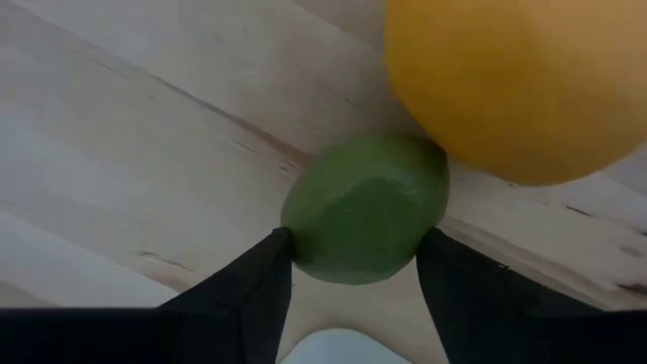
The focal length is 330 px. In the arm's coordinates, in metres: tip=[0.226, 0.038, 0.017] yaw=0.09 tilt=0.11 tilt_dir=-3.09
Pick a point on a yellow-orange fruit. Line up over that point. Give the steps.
Yellow-orange fruit: at (516, 81)
Going straight down, the gripper lands at: (359, 240)
Gap right in the picture ≈ 0.032 m
Gap up in the picture ≈ 0.051 m
Picture right, in the arm's axes = (cos(yaw), sin(yaw)) = (cos(0.09), sin(0.09)) = (0.996, 0.090)
Picture up, in the arm's axes = (-sin(yaw), cos(yaw)) = (-0.090, 0.996)
Move = gap right * picture right + gap up * picture up = 0.032 * (0.996, 0.090) + 0.051 * (-0.090, 0.996) = (0.027, 0.054) m
Target = tip + move = (0.226, 0.038) + (0.027, 0.054) = (0.253, 0.092) m
Length of the move = sqrt(0.027^2 + 0.054^2) = 0.060 m
Lined up before moving (within 0.02 m)? 0.060 >= 0.02, so no
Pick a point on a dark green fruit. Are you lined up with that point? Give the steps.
Dark green fruit: at (366, 207)
Going straight down, the gripper lands at: (359, 240)
Gap right in the picture ≈ 0.001 m
Gap up in the picture ≈ 0.016 m
Picture right, in the arm's axes = (cos(yaw), sin(yaw)) = (cos(0.09), sin(0.09)) = (0.996, 0.090)
Picture up, in the arm's axes = (-sin(yaw), cos(yaw)) = (-0.090, 0.996)
Move = gap right * picture right + gap up * picture up = 0.001 * (0.996, 0.090) + 0.016 * (-0.090, 0.996) = (0.000, 0.016) m
Target = tip + move = (0.226, 0.038) + (0.000, 0.016) = (0.226, 0.054) m
Length of the move = sqrt(0.000^2 + 0.016^2) = 0.016 m
Lined up (within 0.02 m)? 0.016 < 0.02, so yes
